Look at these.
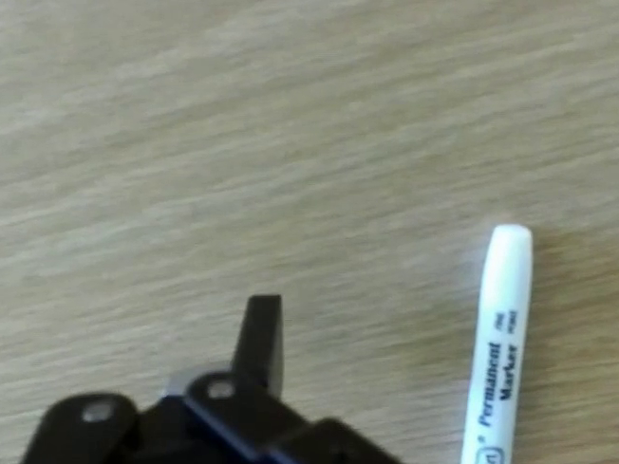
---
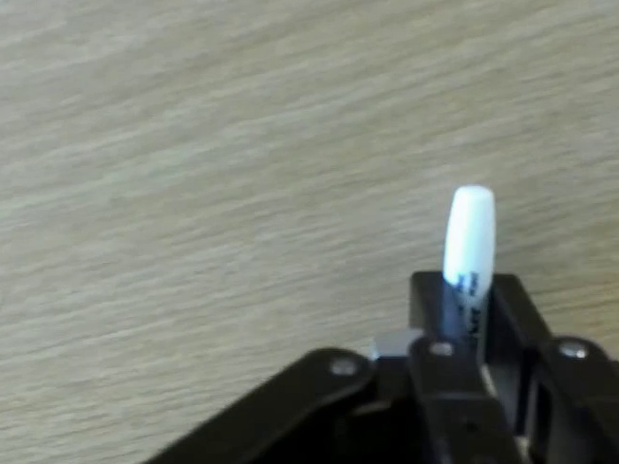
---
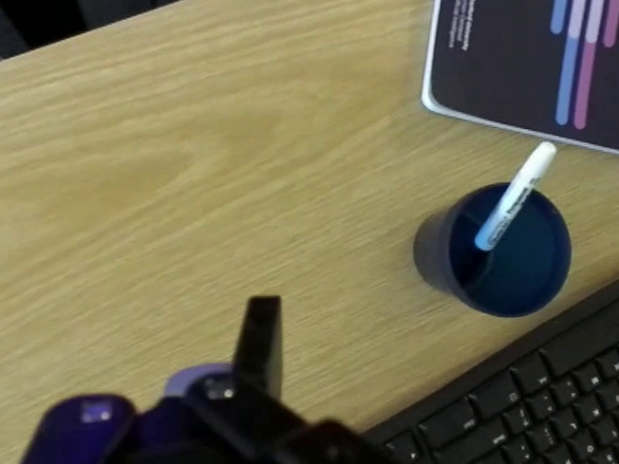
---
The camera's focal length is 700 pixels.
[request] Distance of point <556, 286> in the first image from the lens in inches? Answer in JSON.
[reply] {"estimate_in": 6.8}
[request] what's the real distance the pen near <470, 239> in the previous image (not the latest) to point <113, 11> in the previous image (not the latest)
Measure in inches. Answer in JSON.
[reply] {"estimate_in": 3.9}
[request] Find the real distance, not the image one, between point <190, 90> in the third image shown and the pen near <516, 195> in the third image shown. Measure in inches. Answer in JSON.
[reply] {"estimate_in": 8.2}
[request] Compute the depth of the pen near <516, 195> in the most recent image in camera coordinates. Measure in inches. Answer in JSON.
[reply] {"estimate_in": 14.5}
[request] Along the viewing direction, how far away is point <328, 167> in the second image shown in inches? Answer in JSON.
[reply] {"estimate_in": 7.0}
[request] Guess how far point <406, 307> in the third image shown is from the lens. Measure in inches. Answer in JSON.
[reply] {"estimate_in": 18.2}
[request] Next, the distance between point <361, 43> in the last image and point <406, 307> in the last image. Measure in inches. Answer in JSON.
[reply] {"estimate_in": 7.0}
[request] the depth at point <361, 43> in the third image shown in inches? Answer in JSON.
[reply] {"estimate_in": 17.9}
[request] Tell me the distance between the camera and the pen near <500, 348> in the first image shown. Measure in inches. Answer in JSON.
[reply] {"estimate_in": 6.6}
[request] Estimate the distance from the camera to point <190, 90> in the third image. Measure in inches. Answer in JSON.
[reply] {"estimate_in": 17.2}
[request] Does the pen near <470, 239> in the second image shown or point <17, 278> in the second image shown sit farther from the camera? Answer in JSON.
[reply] {"estimate": "point <17, 278> in the second image shown"}
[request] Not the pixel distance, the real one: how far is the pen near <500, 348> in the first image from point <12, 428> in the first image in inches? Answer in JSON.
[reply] {"estimate_in": 5.1}
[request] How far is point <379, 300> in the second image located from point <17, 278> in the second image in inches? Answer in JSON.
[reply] {"estimate_in": 3.9}
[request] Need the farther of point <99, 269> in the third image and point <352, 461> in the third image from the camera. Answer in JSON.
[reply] {"estimate": "point <99, 269> in the third image"}
